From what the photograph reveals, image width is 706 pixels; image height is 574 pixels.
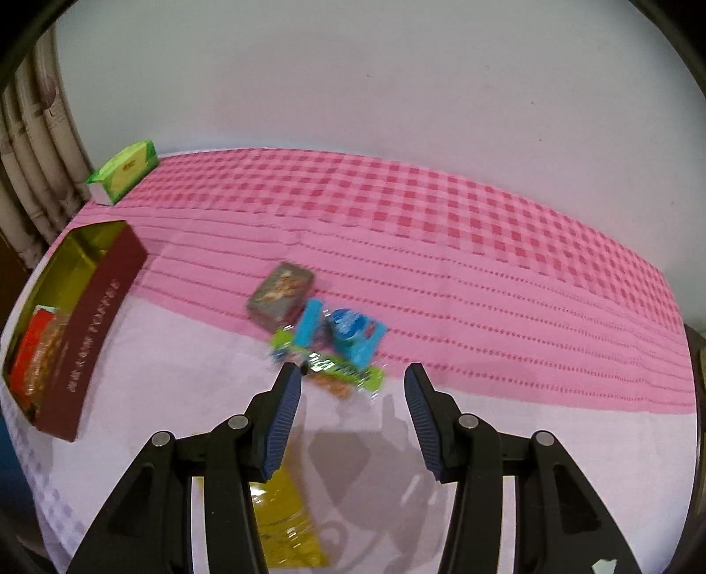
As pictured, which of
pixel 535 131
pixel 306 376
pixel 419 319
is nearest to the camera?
pixel 306 376

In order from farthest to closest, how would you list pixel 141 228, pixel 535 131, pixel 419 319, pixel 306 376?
pixel 141 228, pixel 535 131, pixel 419 319, pixel 306 376

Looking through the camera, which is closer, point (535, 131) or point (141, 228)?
point (535, 131)

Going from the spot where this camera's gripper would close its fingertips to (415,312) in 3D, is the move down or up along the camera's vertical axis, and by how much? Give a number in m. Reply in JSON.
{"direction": "up", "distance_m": 0.026}

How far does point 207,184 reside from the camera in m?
0.315

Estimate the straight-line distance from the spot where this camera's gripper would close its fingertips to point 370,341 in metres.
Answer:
0.047

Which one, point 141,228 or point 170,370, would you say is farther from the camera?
point 141,228

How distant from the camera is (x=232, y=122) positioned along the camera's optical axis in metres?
0.337

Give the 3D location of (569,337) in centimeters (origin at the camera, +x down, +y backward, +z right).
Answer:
(3.4, -18.4, 19.5)

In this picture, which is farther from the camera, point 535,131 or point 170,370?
point 535,131

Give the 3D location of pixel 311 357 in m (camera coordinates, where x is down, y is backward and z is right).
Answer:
(0.036, -0.162, -0.024)

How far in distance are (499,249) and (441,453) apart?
232 mm

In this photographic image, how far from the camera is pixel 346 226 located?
0.830ft

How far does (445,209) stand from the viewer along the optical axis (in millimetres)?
271

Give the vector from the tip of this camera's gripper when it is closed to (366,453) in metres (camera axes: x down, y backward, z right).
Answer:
(0.056, -0.016, 0.008)

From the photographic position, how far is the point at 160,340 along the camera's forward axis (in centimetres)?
18.4

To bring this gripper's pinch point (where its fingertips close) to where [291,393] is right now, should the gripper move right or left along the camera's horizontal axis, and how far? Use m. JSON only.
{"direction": "left", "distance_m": 0.024}

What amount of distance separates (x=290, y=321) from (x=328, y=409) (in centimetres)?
6.4

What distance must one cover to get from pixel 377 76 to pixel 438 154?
12.9 cm

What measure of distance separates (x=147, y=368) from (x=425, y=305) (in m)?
0.231

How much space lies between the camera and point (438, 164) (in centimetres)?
31.4

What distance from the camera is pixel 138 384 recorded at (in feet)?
0.529

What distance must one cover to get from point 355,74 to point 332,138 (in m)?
0.103

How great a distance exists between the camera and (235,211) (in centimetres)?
27.3

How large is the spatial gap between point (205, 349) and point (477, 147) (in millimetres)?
363

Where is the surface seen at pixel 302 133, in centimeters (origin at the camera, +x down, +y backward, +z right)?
(-23.8, -33.4, -7.2)

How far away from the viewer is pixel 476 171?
301 millimetres
